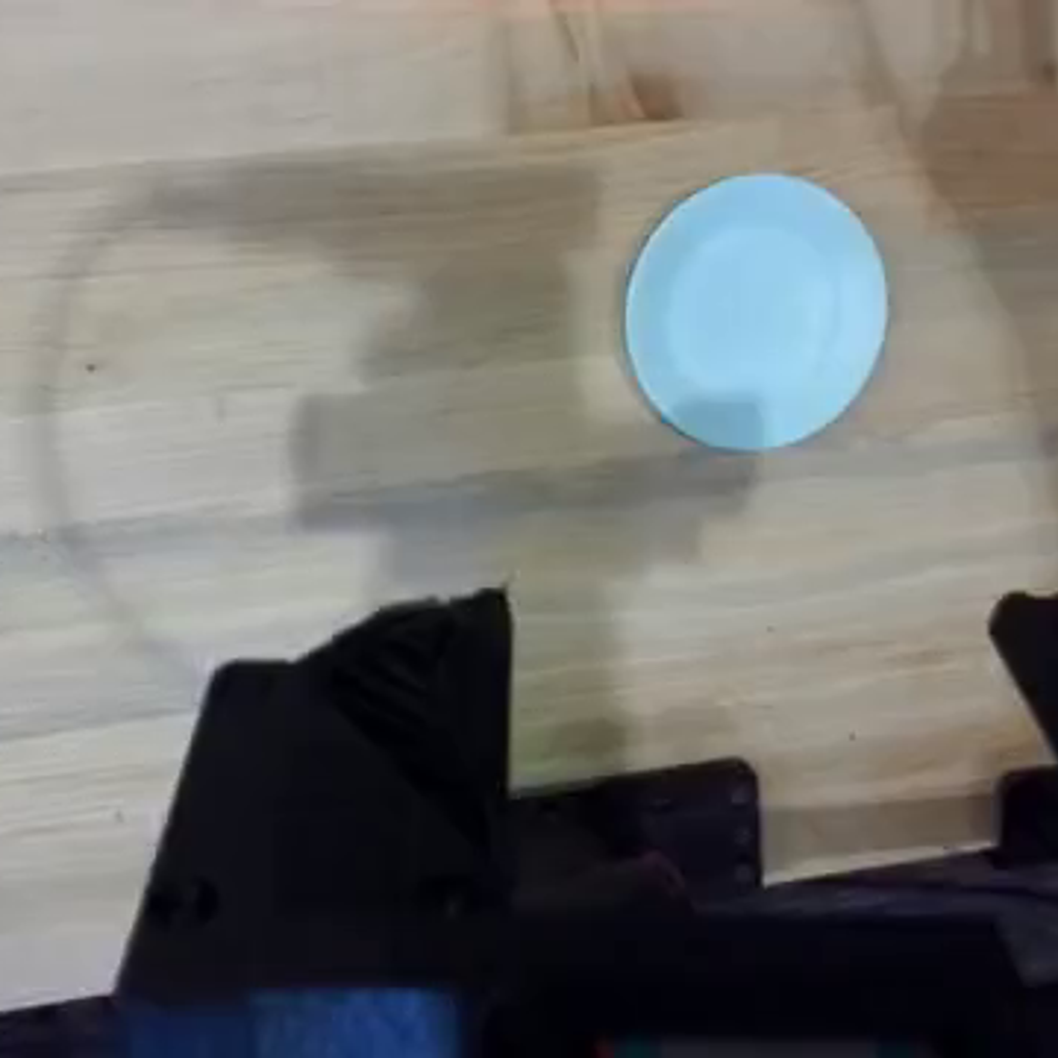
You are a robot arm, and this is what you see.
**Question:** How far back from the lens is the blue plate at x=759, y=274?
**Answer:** roughly 45.4 centimeters

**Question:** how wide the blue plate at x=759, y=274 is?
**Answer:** roughly 11.4 centimeters

